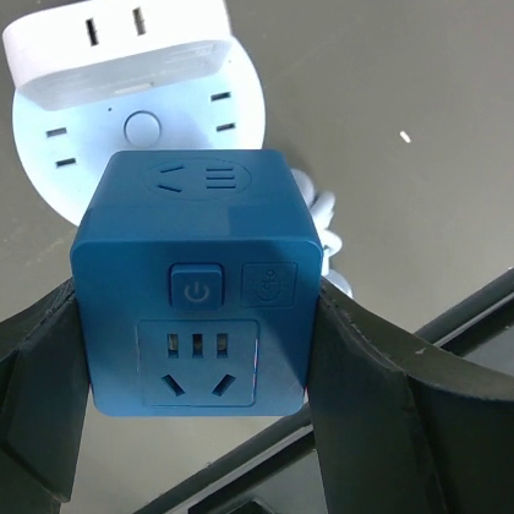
[request] Moving the white adapter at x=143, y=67 away from the photo's centre by pushing: which side is the pusher on, left or right?
[reply] right
[request] Suppose someone stood far beyond both objects, looking straight back toward the camera. Which would be nearer to them, the blue cube socket or the round power strip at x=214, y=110?
[reply] the round power strip
[request] With focus locked on the blue cube socket, does the round power strip sit in front of the focus or behind the focus?
[reply] behind the focus
